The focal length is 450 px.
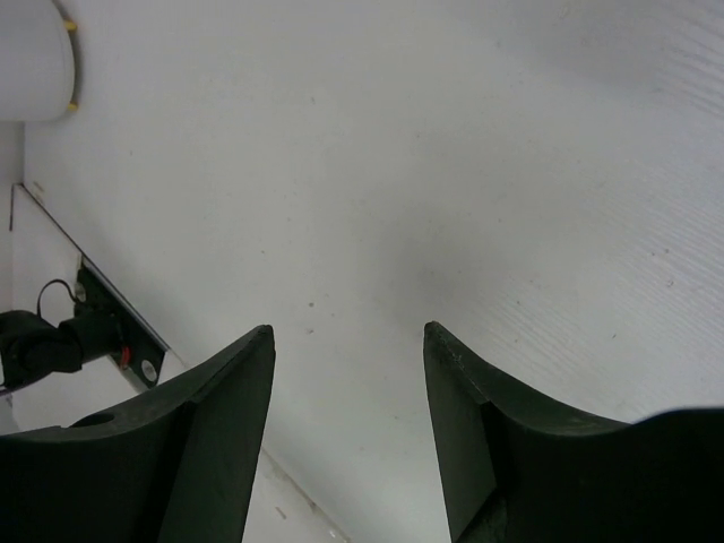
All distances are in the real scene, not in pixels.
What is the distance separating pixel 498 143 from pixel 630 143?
73 mm

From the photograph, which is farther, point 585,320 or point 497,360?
point 497,360

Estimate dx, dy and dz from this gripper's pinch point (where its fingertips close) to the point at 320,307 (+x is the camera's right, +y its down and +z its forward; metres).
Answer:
(-0.033, 0.009, 0.249)

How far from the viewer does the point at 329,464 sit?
17.58 inches

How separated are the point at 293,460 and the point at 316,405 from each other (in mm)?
89

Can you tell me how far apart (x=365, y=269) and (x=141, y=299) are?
352 millimetres

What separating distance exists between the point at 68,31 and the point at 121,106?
0.118 m

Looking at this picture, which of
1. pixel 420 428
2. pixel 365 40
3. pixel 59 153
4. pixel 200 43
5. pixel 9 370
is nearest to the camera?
pixel 365 40

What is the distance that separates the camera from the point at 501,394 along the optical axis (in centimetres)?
8.5

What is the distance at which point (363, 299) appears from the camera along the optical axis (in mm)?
370

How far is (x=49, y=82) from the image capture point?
484 mm

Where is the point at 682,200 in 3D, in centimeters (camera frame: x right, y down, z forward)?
(16.9, -3.9, 23.5)

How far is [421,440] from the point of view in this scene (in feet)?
1.227

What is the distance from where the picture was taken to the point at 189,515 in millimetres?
77

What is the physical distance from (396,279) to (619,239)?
0.507 feet

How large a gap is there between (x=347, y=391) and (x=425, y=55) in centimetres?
28.1

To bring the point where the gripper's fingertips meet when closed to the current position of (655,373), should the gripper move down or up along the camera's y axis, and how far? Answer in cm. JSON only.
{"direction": "down", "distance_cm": 4.0}

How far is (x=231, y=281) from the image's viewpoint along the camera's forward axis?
0.459 m

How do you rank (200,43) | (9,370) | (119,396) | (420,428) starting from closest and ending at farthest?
(420,428), (200,43), (9,370), (119,396)

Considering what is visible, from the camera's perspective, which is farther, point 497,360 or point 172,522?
point 497,360

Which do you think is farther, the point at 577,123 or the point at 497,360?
the point at 497,360

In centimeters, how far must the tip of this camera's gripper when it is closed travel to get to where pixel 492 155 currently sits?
18.6

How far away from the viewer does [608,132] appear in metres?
0.246

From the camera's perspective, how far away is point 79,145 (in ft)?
1.820

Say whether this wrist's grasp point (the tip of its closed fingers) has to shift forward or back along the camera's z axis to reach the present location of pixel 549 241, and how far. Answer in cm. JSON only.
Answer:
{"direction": "forward", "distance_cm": 12.8}

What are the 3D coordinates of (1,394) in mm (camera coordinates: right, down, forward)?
(-403, 133, 491)

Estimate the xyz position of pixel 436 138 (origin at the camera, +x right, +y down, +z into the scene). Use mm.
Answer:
(48, -92, 301)
